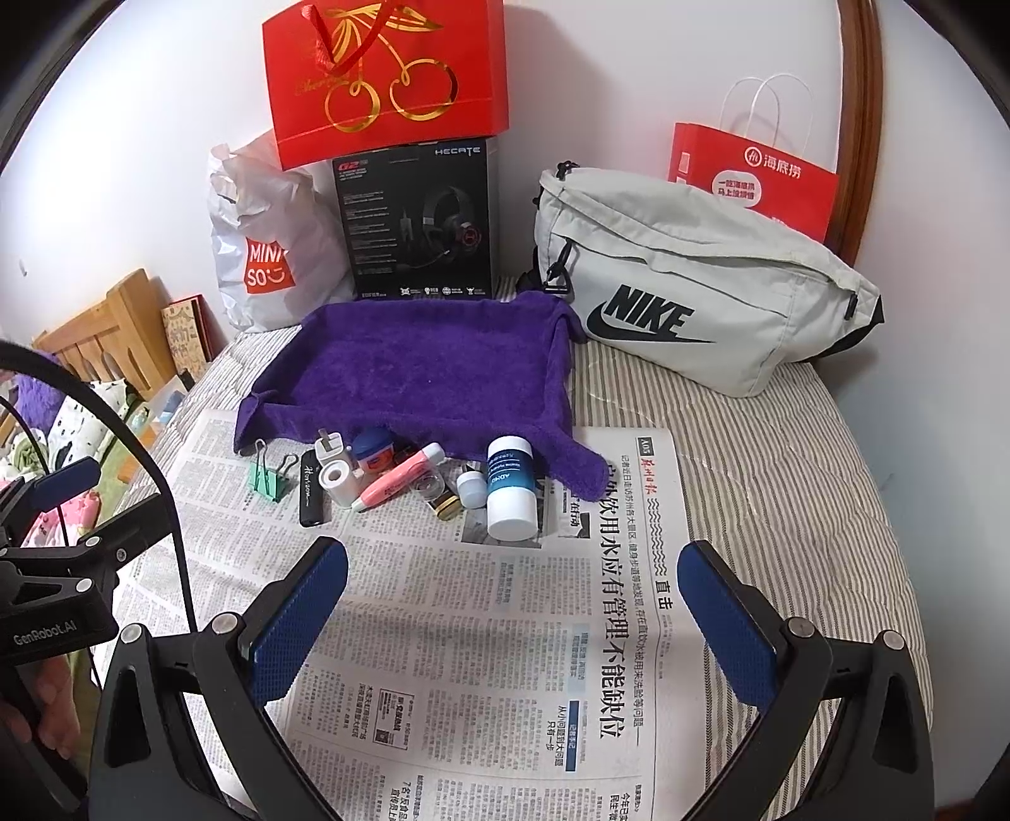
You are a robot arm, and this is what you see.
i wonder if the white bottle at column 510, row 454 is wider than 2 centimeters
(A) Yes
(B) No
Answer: A
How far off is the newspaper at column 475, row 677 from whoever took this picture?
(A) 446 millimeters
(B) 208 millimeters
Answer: B
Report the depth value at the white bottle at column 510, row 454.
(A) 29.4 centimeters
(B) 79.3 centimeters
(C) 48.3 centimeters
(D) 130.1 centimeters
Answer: A
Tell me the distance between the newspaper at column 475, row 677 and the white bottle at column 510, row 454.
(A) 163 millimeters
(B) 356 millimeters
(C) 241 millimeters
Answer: A
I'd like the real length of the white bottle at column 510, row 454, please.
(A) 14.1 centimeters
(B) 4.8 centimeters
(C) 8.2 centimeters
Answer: C
